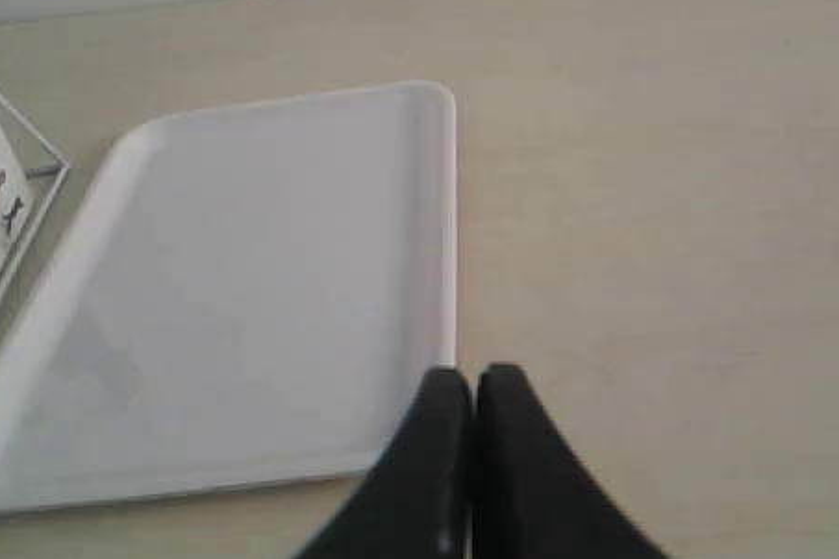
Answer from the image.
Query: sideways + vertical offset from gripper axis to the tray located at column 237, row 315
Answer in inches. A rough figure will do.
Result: 4 left, 5 down
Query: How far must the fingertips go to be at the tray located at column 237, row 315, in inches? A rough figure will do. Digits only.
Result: 12
